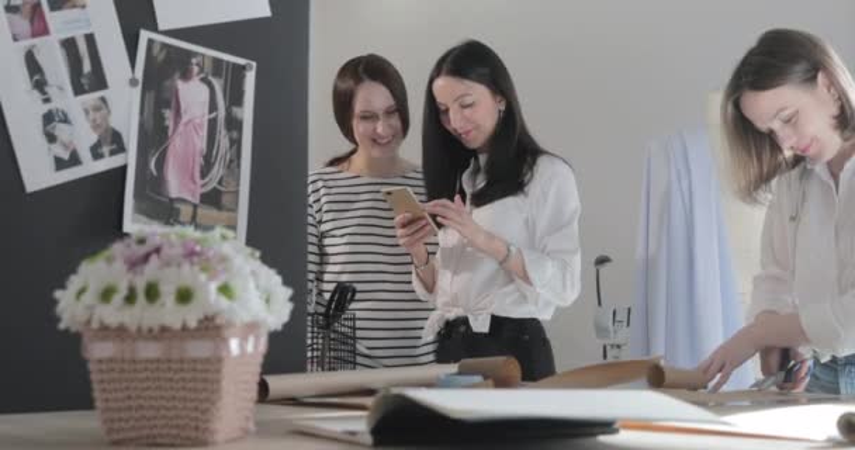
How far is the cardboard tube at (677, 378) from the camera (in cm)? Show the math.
Endpoints: (646, 374), (706, 383)
True size ≈ 6.6 cm
Apparent size = √((706 - 646)² + (383 - 374)²) = 61 px
Focal length ≈ 1110 px
Depth = focal length · true size / apparent size = 1110 · 6.6 / 61 = 120.1 cm
